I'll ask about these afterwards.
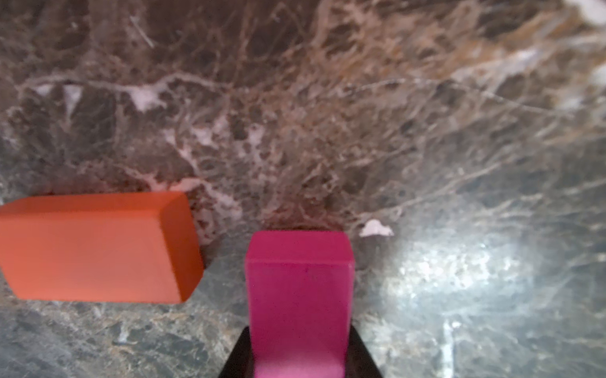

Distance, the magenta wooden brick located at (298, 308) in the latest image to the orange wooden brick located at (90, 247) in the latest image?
6.2 cm.
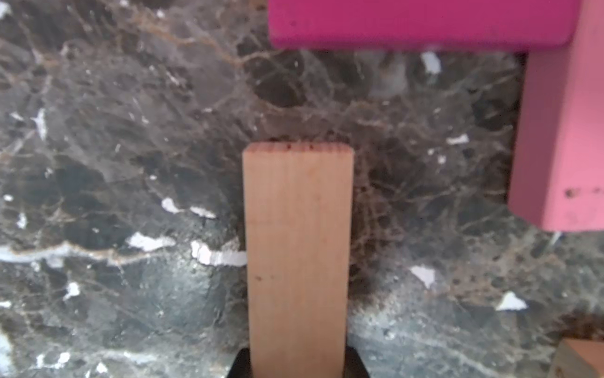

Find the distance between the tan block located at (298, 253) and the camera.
7.5 cm.
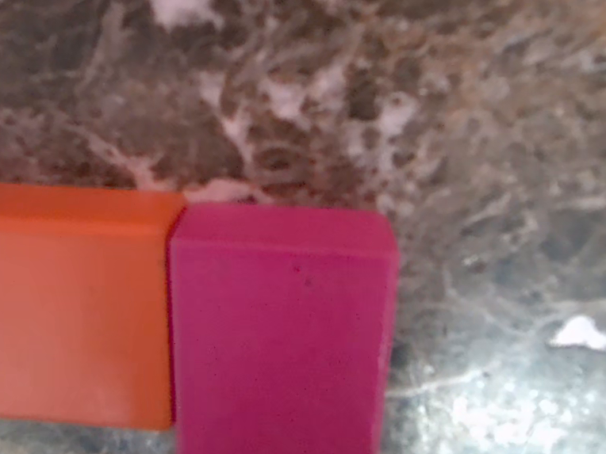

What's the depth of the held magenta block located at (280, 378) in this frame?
7.1 cm.
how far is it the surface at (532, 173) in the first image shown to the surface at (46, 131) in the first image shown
14.0 cm.
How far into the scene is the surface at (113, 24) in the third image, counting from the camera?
7.1 cm.
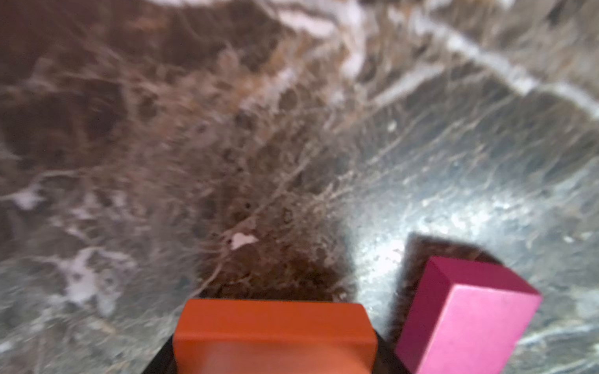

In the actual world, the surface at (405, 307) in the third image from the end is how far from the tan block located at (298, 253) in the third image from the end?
4.2 cm.
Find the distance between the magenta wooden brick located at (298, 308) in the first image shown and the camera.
7.2 cm.
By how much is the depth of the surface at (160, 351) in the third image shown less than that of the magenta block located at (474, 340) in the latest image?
2.2 cm.
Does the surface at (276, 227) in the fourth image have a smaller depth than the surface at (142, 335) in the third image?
No.
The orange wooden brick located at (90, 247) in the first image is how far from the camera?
7.5 cm.
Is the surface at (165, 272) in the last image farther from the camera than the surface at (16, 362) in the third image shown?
Yes.
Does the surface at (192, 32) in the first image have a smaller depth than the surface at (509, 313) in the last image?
Yes.
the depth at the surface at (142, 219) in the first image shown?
7.0 cm.
